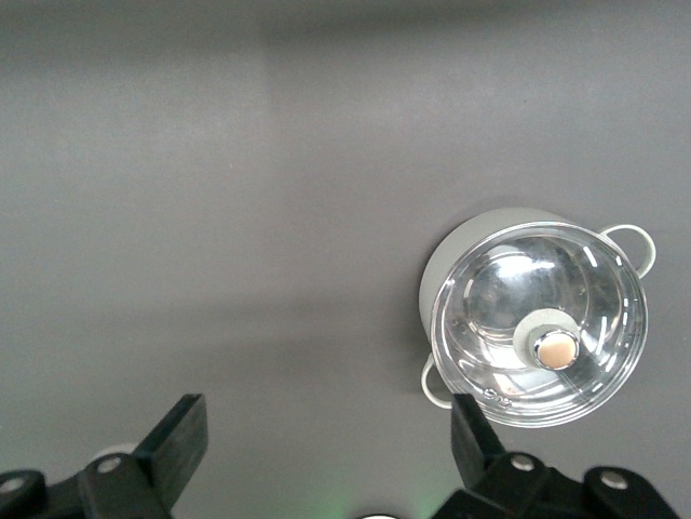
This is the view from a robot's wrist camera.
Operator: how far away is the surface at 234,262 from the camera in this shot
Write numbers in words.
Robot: Sixty-one centimetres.
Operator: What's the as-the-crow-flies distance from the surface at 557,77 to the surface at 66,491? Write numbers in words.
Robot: Sixty-two centimetres.
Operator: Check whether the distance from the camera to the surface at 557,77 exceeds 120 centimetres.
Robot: No.
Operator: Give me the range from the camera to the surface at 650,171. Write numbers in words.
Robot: Fifty-five centimetres.
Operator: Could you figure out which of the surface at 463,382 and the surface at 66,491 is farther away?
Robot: The surface at 463,382.
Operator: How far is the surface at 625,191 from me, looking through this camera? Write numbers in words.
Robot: Fifty-six centimetres.
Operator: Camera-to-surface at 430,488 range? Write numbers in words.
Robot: Sixty-eight centimetres.
